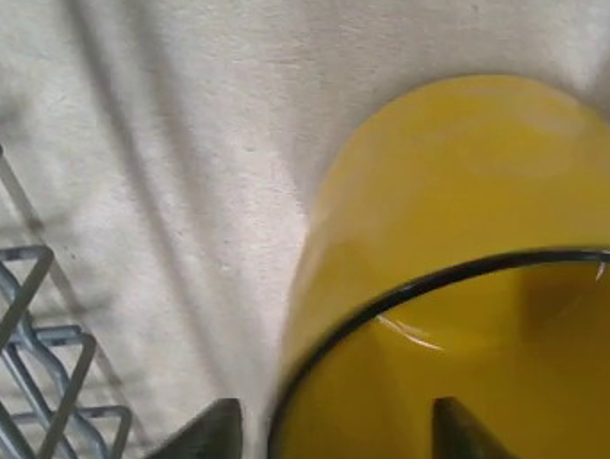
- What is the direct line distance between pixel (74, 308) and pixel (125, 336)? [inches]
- roughly 0.7 inches
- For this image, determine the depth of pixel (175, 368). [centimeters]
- roughly 21.3 centimeters
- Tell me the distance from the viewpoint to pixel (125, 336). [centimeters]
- roughly 20.7 centimeters
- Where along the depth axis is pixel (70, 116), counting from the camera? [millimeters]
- roughly 172 millimeters
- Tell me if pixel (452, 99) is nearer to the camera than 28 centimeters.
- yes
